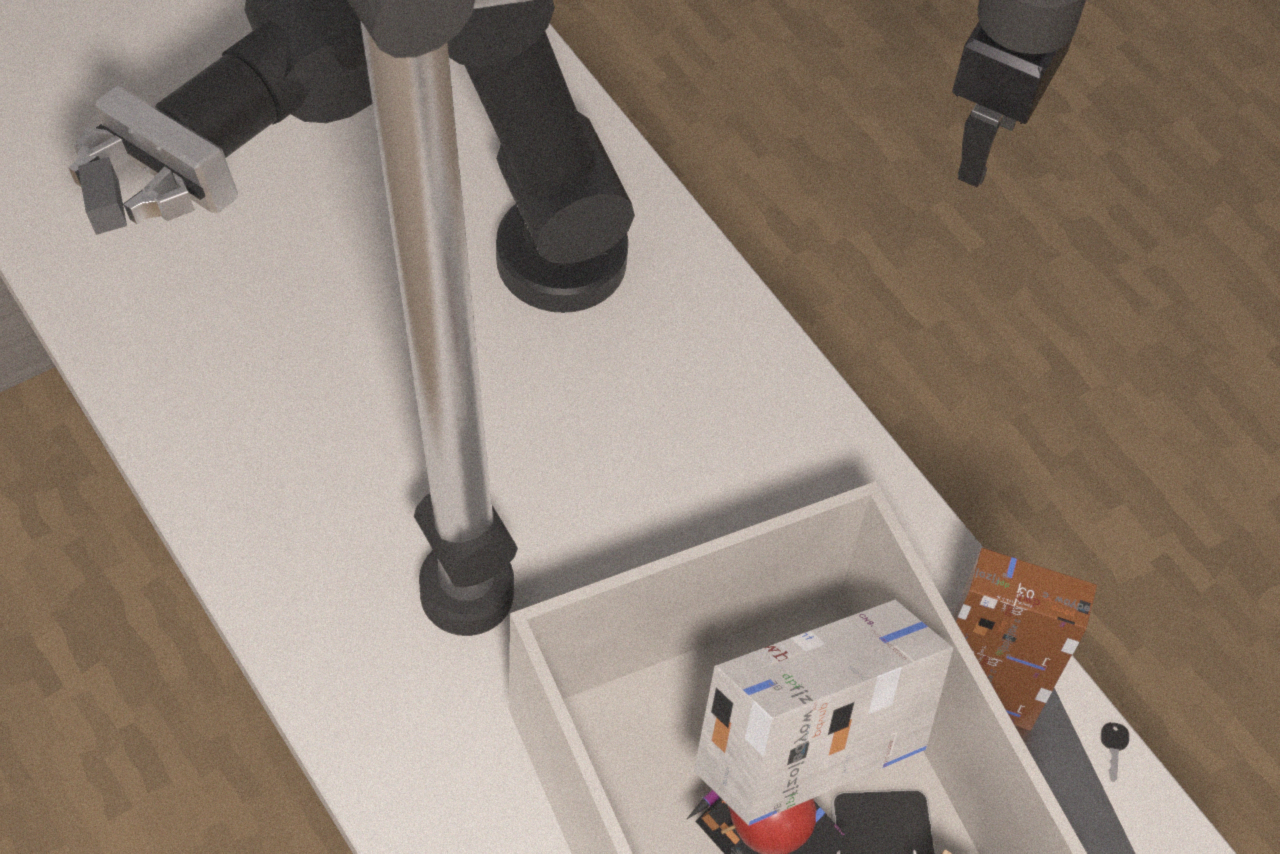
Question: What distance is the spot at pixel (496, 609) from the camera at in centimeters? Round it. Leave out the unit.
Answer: 166

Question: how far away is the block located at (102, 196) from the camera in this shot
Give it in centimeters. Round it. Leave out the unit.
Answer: 155

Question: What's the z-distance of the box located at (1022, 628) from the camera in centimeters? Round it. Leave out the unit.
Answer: 153

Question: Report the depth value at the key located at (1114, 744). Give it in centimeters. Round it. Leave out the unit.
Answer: 166

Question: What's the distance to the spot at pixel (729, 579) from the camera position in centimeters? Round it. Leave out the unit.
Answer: 159

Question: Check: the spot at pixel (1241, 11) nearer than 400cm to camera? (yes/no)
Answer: yes

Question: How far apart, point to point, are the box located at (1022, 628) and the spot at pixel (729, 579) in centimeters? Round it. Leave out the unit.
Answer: 22

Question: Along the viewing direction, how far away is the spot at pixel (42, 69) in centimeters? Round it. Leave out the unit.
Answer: 196

